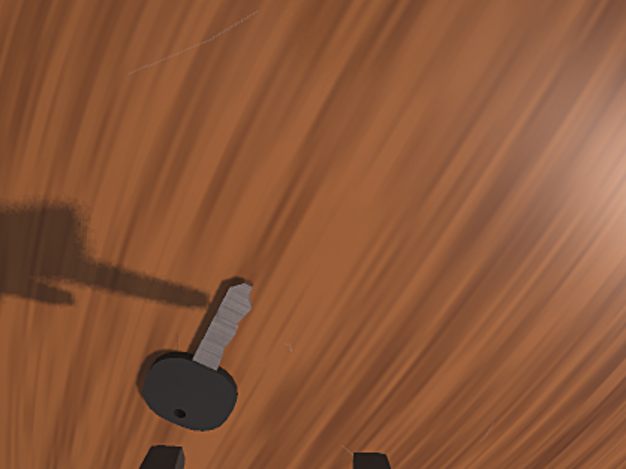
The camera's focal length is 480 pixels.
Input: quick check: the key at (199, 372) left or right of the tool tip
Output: left
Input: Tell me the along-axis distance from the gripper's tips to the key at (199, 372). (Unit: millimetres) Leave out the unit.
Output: 41
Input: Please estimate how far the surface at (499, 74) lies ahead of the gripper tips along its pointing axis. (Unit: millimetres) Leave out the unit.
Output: 43
